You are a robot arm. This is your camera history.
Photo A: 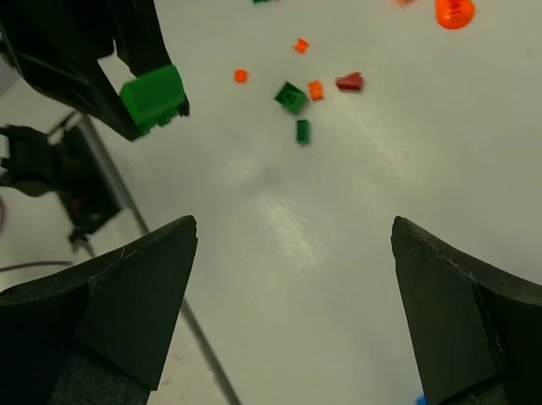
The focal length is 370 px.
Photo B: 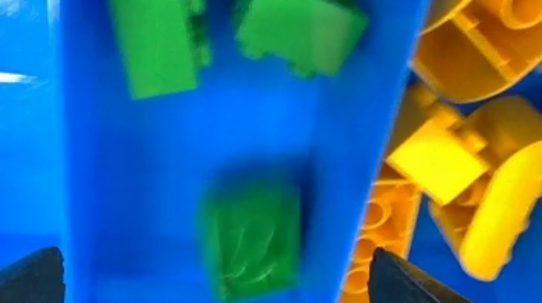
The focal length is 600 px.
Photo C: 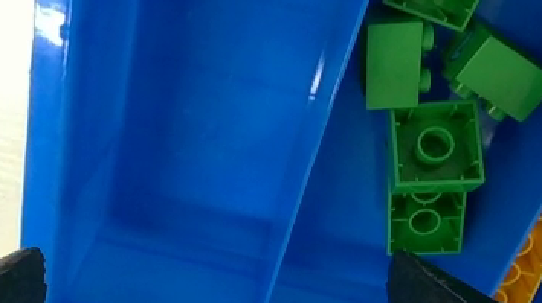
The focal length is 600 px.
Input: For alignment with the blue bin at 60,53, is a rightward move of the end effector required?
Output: no
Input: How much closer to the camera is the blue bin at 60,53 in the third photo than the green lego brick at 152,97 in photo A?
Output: 3.3 cm
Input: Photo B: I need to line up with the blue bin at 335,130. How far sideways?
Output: 3.8 cm to the right
